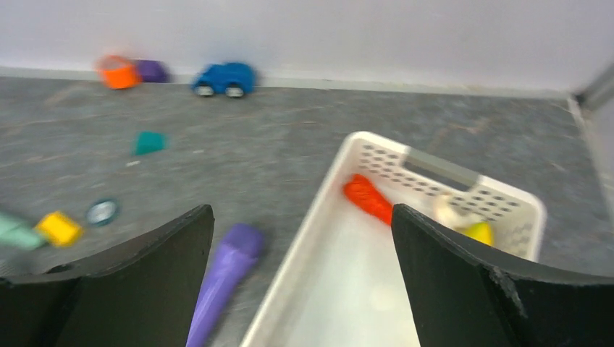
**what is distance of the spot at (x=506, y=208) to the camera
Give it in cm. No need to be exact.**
Maybe 33cm.

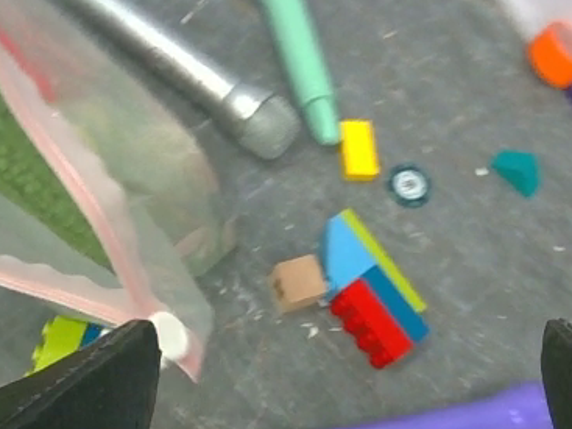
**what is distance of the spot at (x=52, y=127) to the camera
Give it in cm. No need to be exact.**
Maybe 19cm.

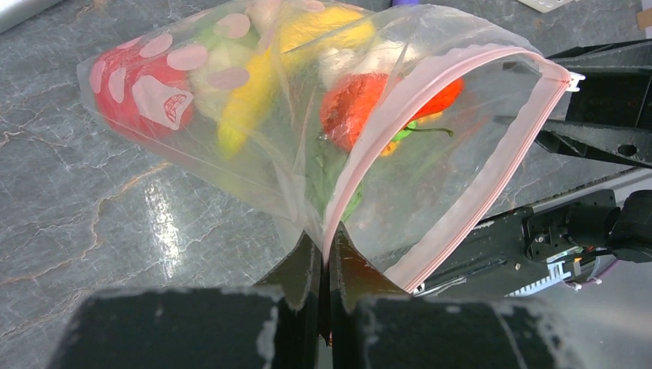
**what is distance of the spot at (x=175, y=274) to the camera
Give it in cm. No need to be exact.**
Maybe 34cm.

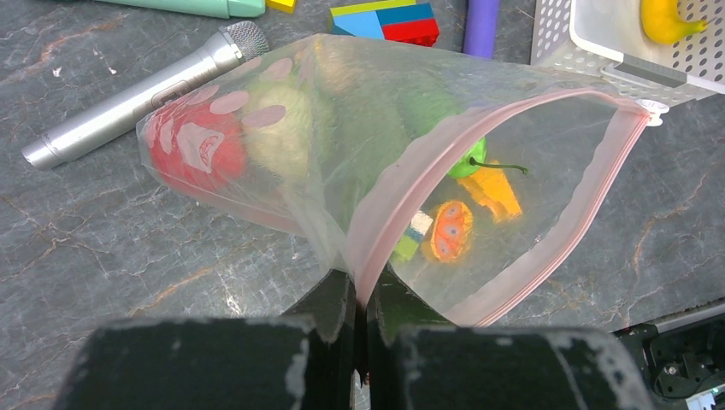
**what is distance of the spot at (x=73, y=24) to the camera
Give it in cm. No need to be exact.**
Maybe 36cm.

